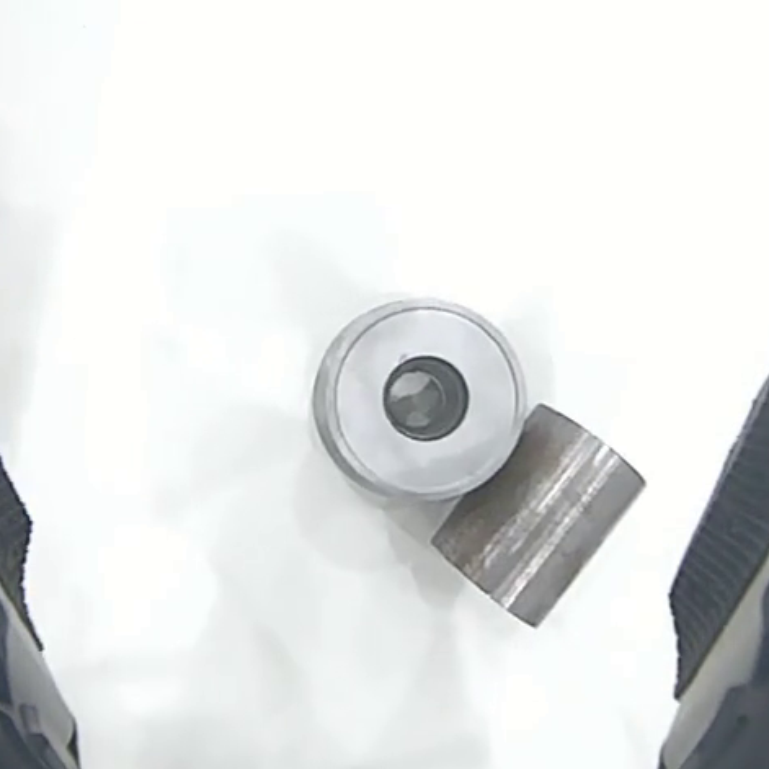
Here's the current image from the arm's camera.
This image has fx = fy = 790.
The camera is separated from the darker grey metal cylinder at (539, 513) by 0.207 m.
The distance between the lens and the short silver metal cylinder at (415, 420) is 0.191 m.
From the image, the width of the short silver metal cylinder at (415, 420) is estimated at 0.050 m.
The darker grey metal cylinder at (539, 513) and the short silver metal cylinder at (415, 420) are 0.046 m apart.
